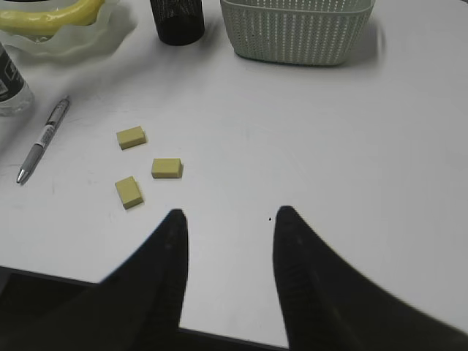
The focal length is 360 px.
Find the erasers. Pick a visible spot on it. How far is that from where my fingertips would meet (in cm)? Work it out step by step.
Where the fingertips would meet: at (232, 237), depth ≈ 12.1 cm
Erasers: at (167, 167), depth ≈ 40.0 cm
Ahead = object depth - fingertip depth = 40.0 - 12.1 = 27.9 cm
Right of the fingertips ≈ -7.5 cm
Down from the fingertips ≈ -1.9 cm
Distance = sqrt(ahead^2 + right^2 + down^2) = sqrt(27.9^2 + (-7.5)^2 + (-1.9)^2) = 29.0 cm
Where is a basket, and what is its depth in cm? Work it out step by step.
Pixel: (297, 29)
Edges: (227, 32), (360, 32)
Apparent size = 360 - 227 = 133 px
Real size ≈ 17.5 cm
Distance = focal length * real size / apparent size = 360 * 17.5 / 133 = 47.4 cm
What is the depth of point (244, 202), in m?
0.38
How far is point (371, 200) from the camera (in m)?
0.37
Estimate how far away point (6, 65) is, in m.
0.45
